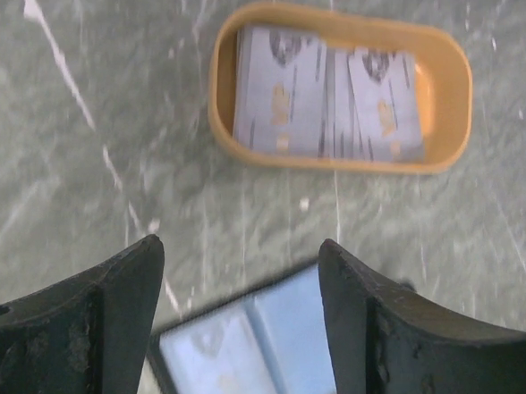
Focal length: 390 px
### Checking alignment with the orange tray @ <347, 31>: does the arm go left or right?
right

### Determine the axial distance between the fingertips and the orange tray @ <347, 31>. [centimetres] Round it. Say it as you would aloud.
nineteen centimetres

